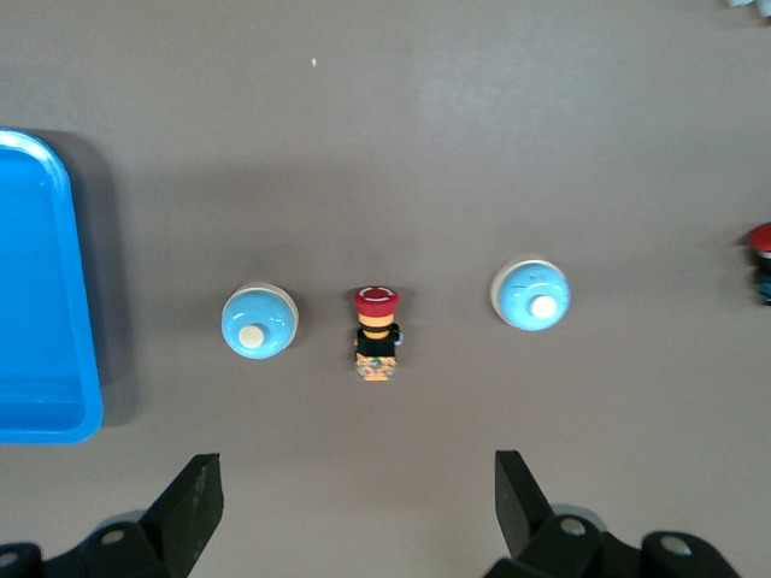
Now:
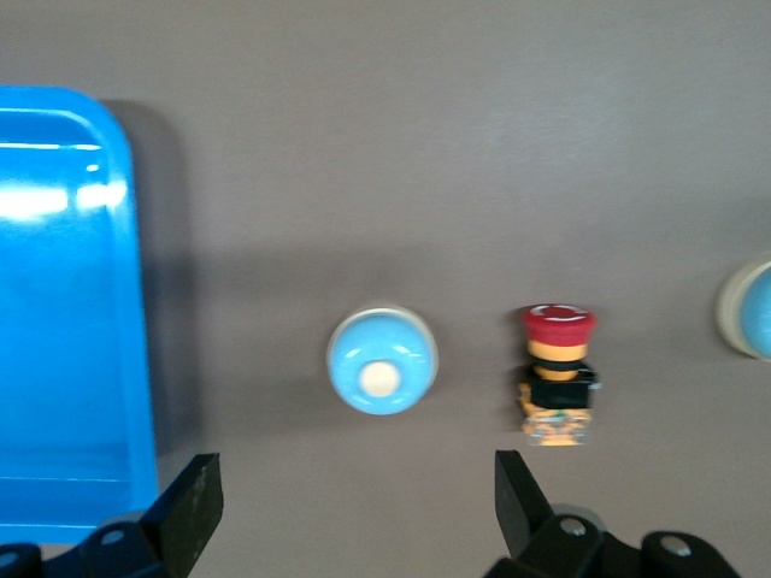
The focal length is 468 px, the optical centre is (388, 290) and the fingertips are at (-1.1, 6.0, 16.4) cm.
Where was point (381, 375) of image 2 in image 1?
[254, 333]
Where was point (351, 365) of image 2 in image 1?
[235, 325]
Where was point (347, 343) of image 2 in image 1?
[234, 309]
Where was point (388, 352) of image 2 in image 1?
[261, 318]
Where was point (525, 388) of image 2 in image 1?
[357, 342]
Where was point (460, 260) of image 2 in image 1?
[314, 255]
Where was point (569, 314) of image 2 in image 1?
[382, 295]
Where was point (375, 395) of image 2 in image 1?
[250, 346]
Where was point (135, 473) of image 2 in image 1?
[85, 398]
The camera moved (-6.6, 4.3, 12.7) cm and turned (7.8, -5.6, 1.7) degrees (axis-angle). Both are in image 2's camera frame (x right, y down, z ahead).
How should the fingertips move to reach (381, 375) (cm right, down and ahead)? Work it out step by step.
In image 1: (254, 333)
Lens distortion: small
Without the rotation = (254, 333) rotated by (-7.8, 5.6, -1.7) degrees = (302, 400)
Shift in x = 302 − 381 = -79 px
Pixels from centre = 302 − 388 = -86 px
Depth = (focal length × move right − pixels from centre × move ahead) / shift = (468 × (-6.6) − (-86) × 12.7) / (-79) = (-3088.8 − (-1092.2)) / (-79) = -1996.6 / (-79) = 25.3 cm
Right of the camera = (x − centre x) × depth / focal length = (381 − 388) × 25.3 / 468 = -0.4 cm
Down from the camera = (y − centre y) × depth / focal length = (375 − 290) × 25.3 / 468 = 4.6 cm
From the fingertips = (right, down, depth) − fingertips = (-0.4, 4.6, 25.3) − (-1.1, 6.0, 16.4) = (0.7, -1.4, 8.9) cm
Would the fingertips close on that exact spot? no
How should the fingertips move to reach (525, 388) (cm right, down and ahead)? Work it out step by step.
In image 1: (357, 342)
Lens distortion: small
Without the rotation = (357, 342) rotated by (-7.8, 5.6, -1.7) degrees = (405, 408)
Shift in x = 405 − 525 = -120 px
Pixels from centre = 405 − 388 = 17 px
Depth = (focal length × move right − pixels from centre × move ahead) / shift = (468 × (-6.6) − 17 × 12.7) / (-120) = (-3088.8 − 215.9) / (-120) = -3304.7 / (-120) = 27.5 cm
Right of the camera = (x − centre x) × depth / focal length = (525 − 388) × 27.5 / 468 = 8.1 cm
Down from the camera = (y − centre y) × depth / focal length = (388 − 290) × 27.5 / 468 = 5.8 cm
From the fingertips = (right, down, depth) − fingertips = (8.1, 5.8, 27.5) − (-1.1, 6.0, 16.4) = (9.2, -0.2, 11.1) cm
Would the fingertips close on that exact spot? no
